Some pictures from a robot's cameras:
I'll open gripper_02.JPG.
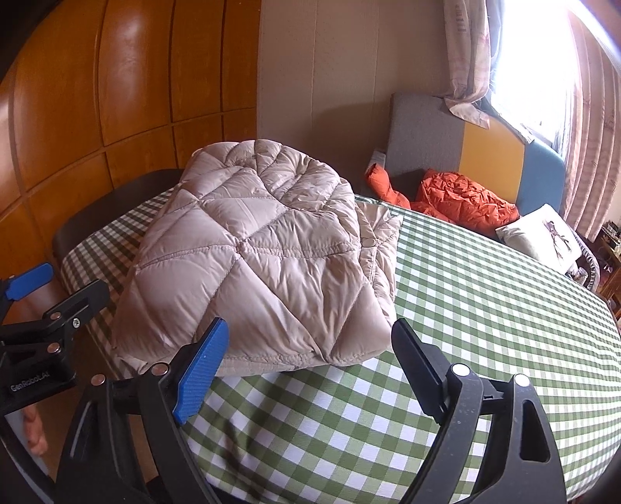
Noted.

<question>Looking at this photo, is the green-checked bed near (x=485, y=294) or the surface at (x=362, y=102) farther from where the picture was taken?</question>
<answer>The surface at (x=362, y=102)</answer>
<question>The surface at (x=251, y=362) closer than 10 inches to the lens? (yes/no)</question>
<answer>Yes</answer>
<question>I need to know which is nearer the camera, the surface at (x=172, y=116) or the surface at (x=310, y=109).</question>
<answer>The surface at (x=172, y=116)</answer>
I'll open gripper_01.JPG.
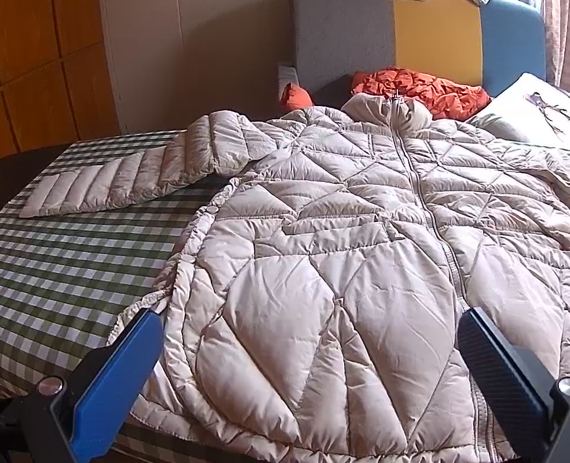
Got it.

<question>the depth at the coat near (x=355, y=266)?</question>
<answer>11.9 inches</answer>
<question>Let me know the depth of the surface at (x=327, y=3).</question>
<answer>41.3 inches</answer>
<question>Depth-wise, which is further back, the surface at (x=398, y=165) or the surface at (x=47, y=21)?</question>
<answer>The surface at (x=47, y=21)</answer>
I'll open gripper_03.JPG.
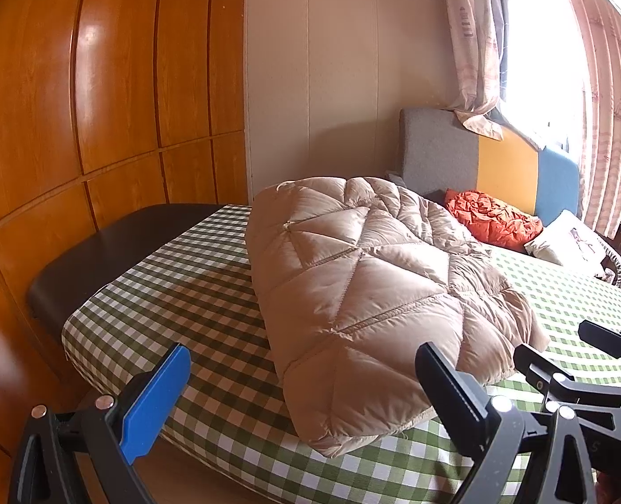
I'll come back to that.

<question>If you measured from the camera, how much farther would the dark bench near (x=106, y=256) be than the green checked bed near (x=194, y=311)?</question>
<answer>5.9 inches</answer>
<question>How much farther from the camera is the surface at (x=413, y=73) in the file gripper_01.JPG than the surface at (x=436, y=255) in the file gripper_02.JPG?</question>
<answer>25.4 inches</answer>
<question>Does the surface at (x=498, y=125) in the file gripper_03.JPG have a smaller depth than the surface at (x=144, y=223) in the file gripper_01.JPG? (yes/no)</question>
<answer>No</answer>
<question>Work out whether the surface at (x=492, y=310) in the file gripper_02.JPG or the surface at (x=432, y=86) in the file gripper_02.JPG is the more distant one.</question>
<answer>The surface at (x=432, y=86) in the file gripper_02.JPG</answer>
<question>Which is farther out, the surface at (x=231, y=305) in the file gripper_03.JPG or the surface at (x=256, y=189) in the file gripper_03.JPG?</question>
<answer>The surface at (x=256, y=189) in the file gripper_03.JPG</answer>
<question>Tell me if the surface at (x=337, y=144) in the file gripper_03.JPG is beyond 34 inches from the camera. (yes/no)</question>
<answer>Yes</answer>
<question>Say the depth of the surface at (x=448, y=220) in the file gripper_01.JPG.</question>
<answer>14.1 inches</answer>
